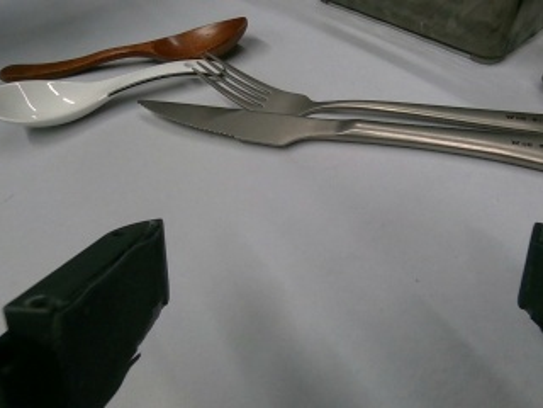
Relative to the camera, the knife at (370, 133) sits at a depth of 0.17 m.
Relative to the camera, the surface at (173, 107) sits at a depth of 0.21 m.
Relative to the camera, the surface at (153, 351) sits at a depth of 0.13 m.
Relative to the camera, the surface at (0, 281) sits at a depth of 0.16 m.
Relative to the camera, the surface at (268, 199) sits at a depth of 0.16 m.
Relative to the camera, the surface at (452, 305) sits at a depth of 0.12 m.
